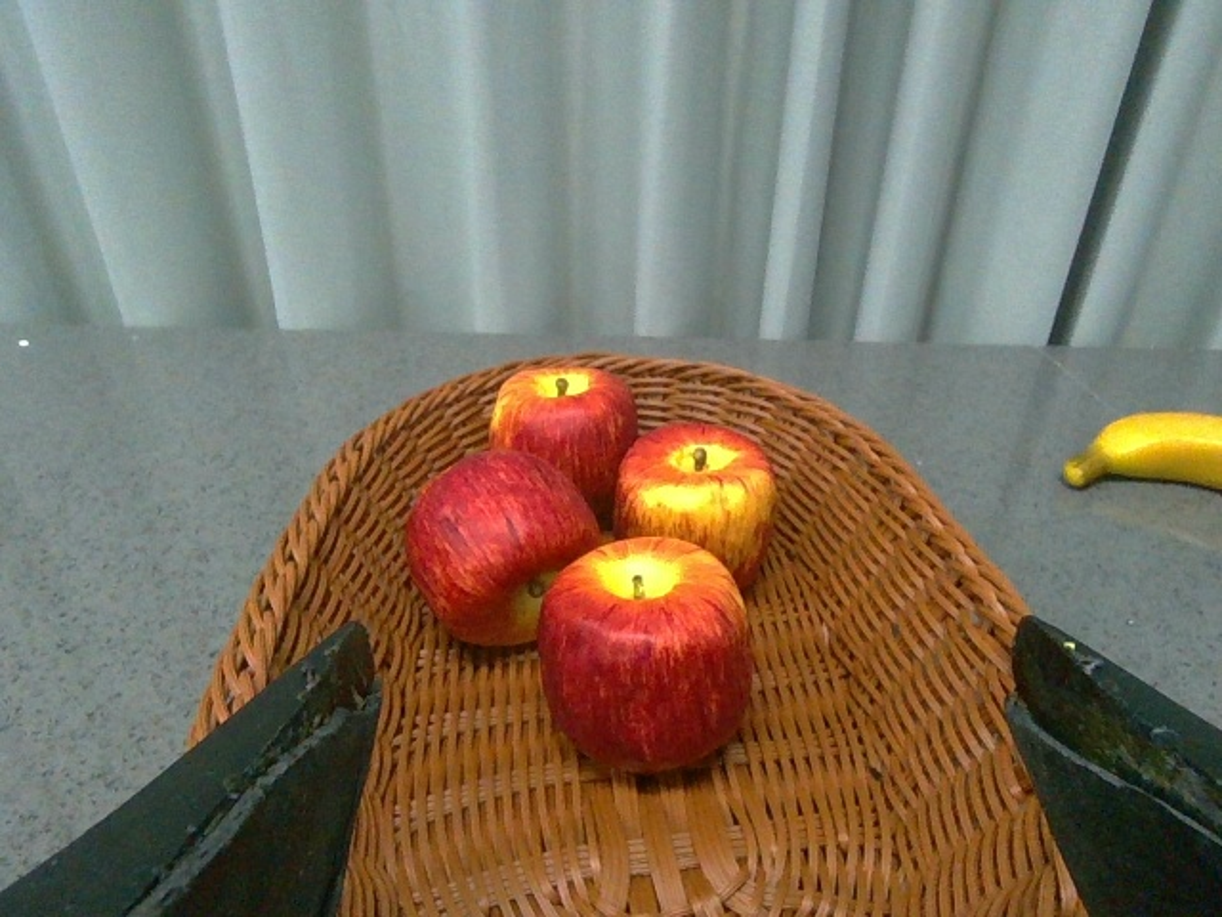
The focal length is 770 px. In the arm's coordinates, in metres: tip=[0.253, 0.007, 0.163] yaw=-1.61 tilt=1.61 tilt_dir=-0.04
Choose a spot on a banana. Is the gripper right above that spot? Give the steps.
Banana: at (1156, 447)
Where the gripper would land: below the image
Offset right in the image ~ 0.303 m
Offset up in the image ~ 0.304 m
Image right, in the arm's axes = (cos(yaw), sin(yaw)) = (cos(-1.61), sin(-1.61)) = (-0.039, -0.999)
Image up, in the arm's axes = (-sin(yaw), cos(yaw)) = (0.999, -0.039)
Move = offset right * image right + offset up * image up = 0.303 * (-0.039, -0.999) + 0.304 * (0.999, -0.039) = (0.292, -0.315) m
Target = tip + move = (0.253, 0.007) + (0.292, -0.315) = (0.545, -0.308) m
Length of the move = sqrt(0.292**2 + (-0.315)**2) = 0.430 m
Lined up (within 0.02 m)? 0.430 >= 0.02, so no
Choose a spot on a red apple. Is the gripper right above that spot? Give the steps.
Red apple: at (697, 482)
Where the gripper would land: below the image
Offset right in the image ~ 0.026 m
Offset up in the image ~ 0.173 m
Image right, in the arm's axes = (cos(yaw), sin(yaw)) = (cos(-1.61), sin(-1.61)) = (-0.039, -0.999)
Image up, in the arm's axes = (-sin(yaw), cos(yaw)) = (0.999, -0.039)
Move = offset right * image right + offset up * image up = 0.026 * (-0.039, -0.999) + 0.173 * (0.999, -0.039) = (0.172, -0.033) m
Target = tip + move = (0.253, 0.007) + (0.172, -0.033) = (0.425, -0.026) m
Length of the move = sqrt(0.172**2 + (-0.033)**2) = 0.175 m
Lined up (within 0.02 m)? 0.175 >= 0.02, so no
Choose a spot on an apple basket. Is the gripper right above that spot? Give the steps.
Apple basket: at (867, 791)
Where the gripper would land: below the image
Offset right in the image ~ 0.077 m
Offset up in the image ~ 0.086 m
Image right, in the arm's axes = (cos(yaw), sin(yaw)) = (cos(-1.61), sin(-1.61)) = (-0.039, -0.999)
Image up, in the arm's axes = (-sin(yaw), cos(yaw)) = (0.999, -0.039)
Move = offset right * image right + offset up * image up = 0.077 * (-0.039, -0.999) + 0.086 * (0.999, -0.039) = (0.083, -0.080) m
Target = tip + move = (0.253, 0.007) + (0.083, -0.080) = (0.336, -0.073) m
Length of the move = sqrt(0.083**2 + (-0.080)**2) = 0.115 m
Lined up (within 0.02 m)? 0.115 >= 0.02, so no
